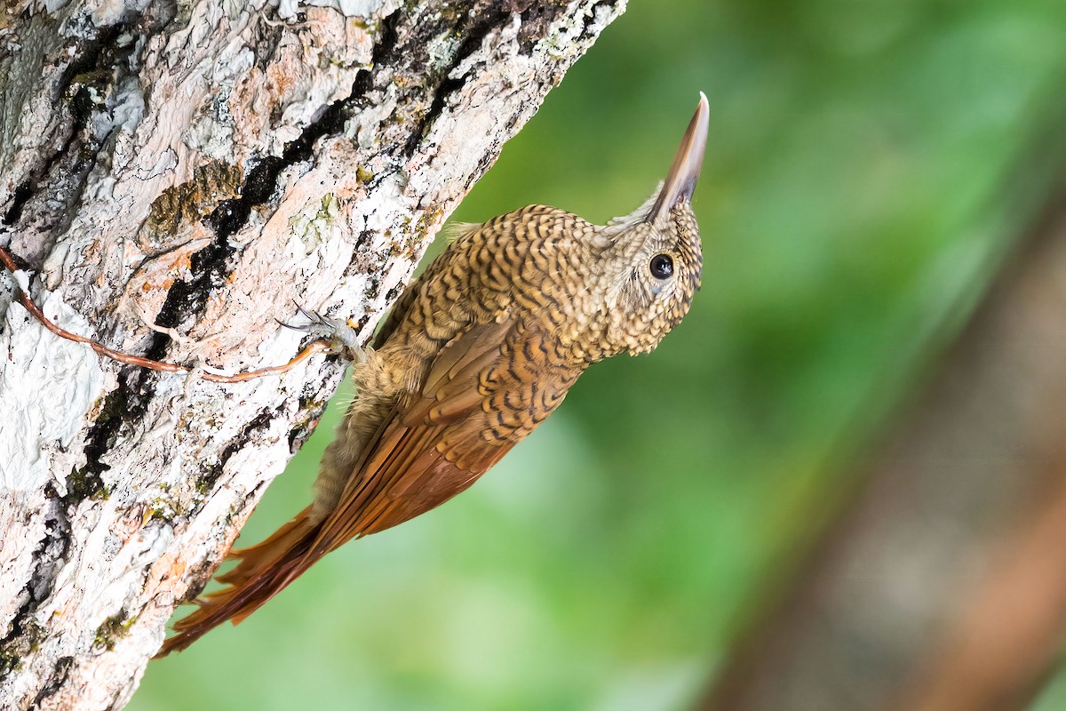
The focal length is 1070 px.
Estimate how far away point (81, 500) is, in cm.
26.5
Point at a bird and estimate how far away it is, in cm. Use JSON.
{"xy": [476, 369], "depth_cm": 30.7}
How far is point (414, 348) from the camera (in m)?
0.316
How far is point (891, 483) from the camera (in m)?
0.376
